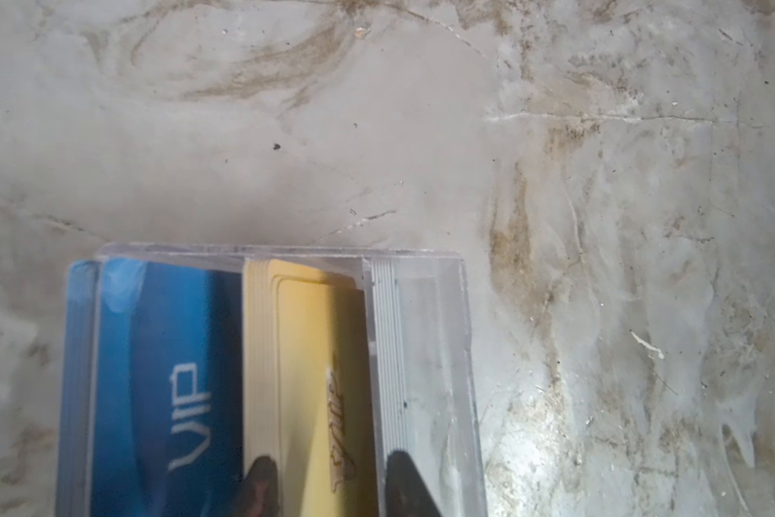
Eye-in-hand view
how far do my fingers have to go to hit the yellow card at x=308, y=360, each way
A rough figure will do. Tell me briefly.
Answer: Move 0 centimeters to the left, 1 centimeter up and 3 centimeters forward.
